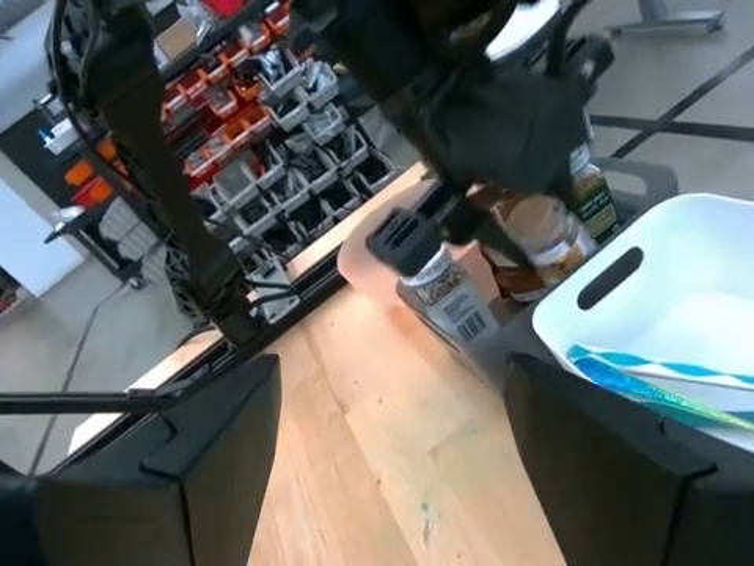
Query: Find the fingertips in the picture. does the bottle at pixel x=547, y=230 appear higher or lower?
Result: Higher.
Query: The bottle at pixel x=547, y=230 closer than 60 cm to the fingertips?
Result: Yep.
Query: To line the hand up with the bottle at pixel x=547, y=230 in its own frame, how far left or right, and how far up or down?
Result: Right: 12.4 cm, down: 2.7 cm.
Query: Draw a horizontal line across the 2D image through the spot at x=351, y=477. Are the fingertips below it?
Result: Nope.
